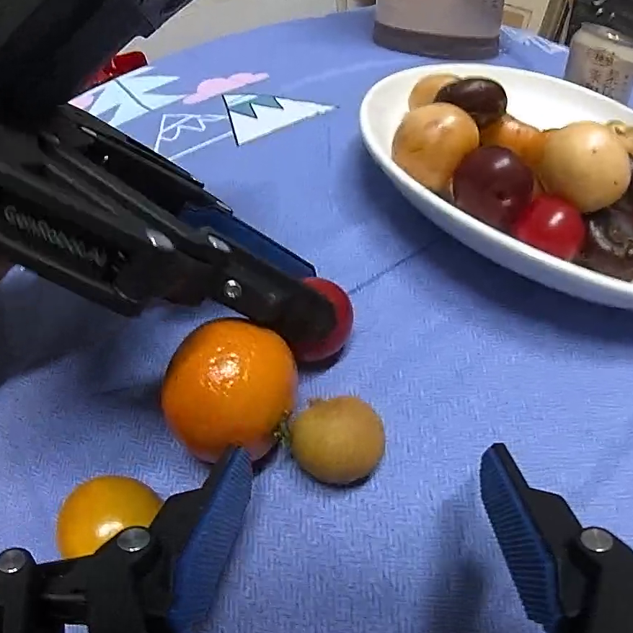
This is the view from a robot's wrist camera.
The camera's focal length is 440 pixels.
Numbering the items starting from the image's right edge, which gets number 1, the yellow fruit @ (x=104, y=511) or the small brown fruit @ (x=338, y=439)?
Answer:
The small brown fruit.
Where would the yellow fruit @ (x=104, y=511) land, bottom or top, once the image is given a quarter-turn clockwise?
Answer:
Top.
